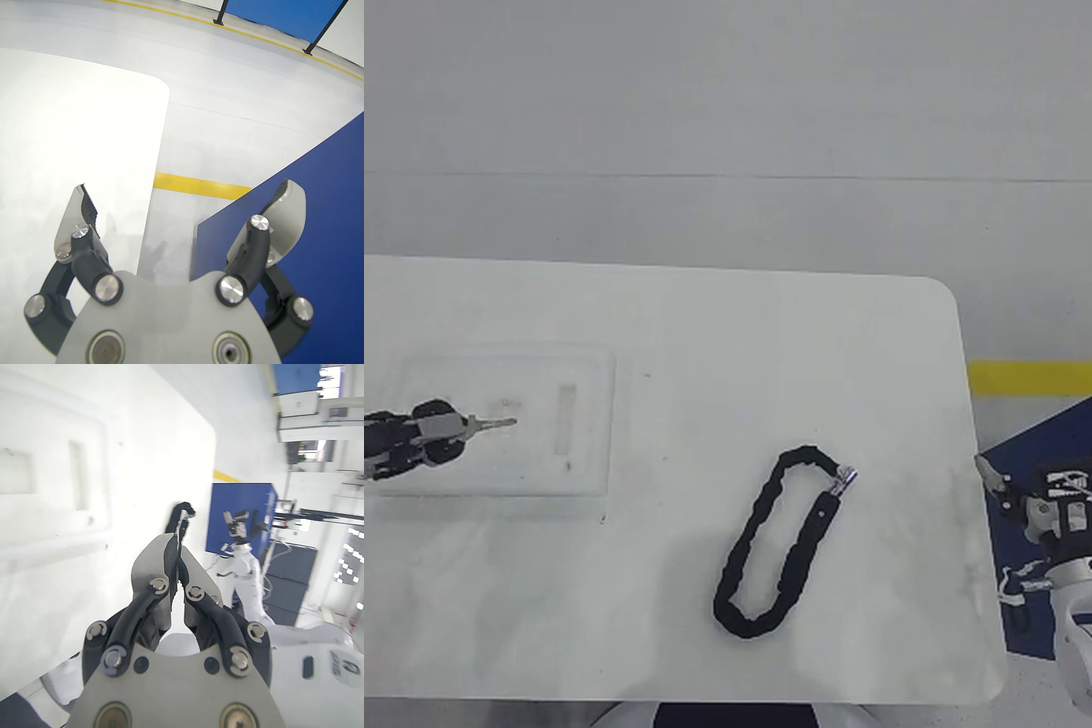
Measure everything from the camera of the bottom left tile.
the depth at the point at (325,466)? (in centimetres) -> approx. 552.2 cm
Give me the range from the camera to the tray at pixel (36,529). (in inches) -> approx. 8.0 in
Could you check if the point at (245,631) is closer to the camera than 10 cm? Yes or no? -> yes
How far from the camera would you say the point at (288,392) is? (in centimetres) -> approx. 358.0 cm
